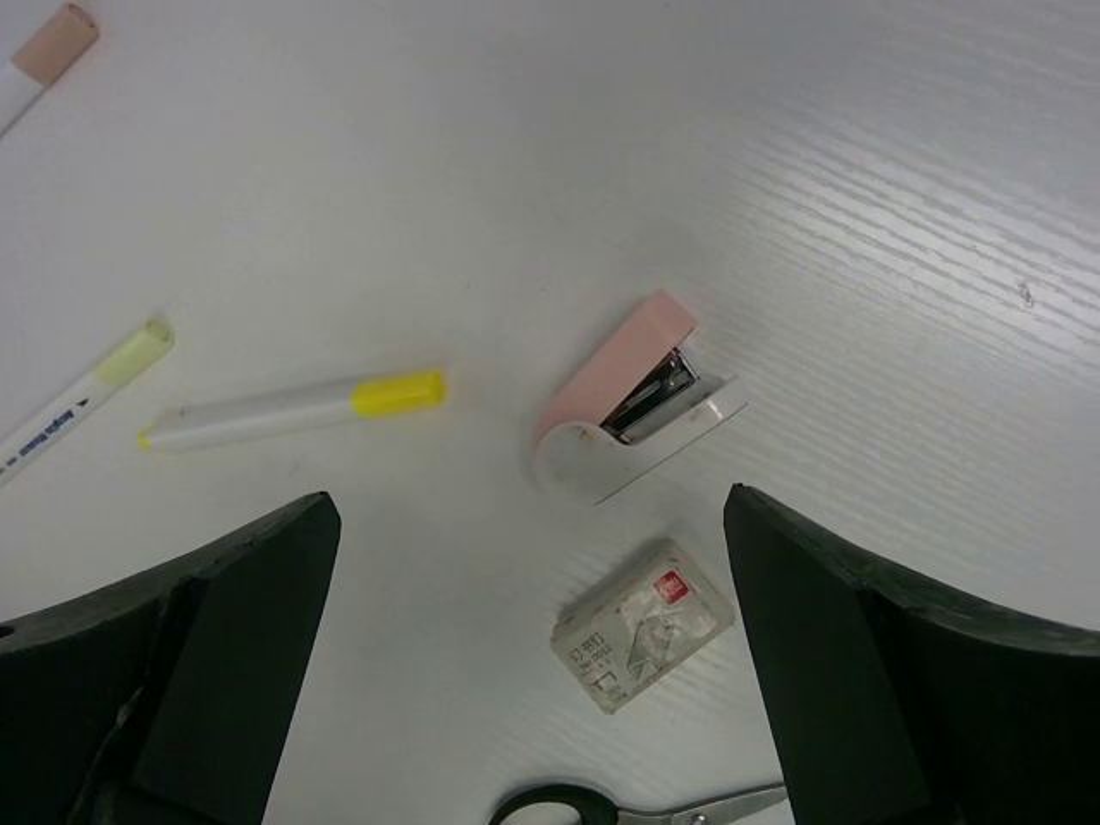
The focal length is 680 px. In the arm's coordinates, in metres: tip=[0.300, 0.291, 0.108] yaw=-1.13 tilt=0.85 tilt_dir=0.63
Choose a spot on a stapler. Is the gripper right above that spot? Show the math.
Stapler: at (636, 404)
Where the gripper would land: (580, 471)
Error right in the image ~ 0.017 m
Error up in the image ~ 0.021 m
Image right, in the arm's axes = (cos(yaw), sin(yaw)) = (cos(-1.13), sin(-1.13)) = (0.427, -0.904)
Image up, in the arm's axes = (-sin(yaw), cos(yaw)) = (0.904, 0.427)
Move = error right * image right + error up * image up = 0.017 * (0.427, -0.904) + 0.021 * (0.904, 0.427) = (0.026, -0.006) m
New position = tip + move = (0.300, 0.291) + (0.026, -0.006) = (0.326, 0.285) m
Length of the move = sqrt(0.026**2 + (-0.006)**2) = 0.027 m
Lined up (within 0.02 m)? 0.027 >= 0.02, so no
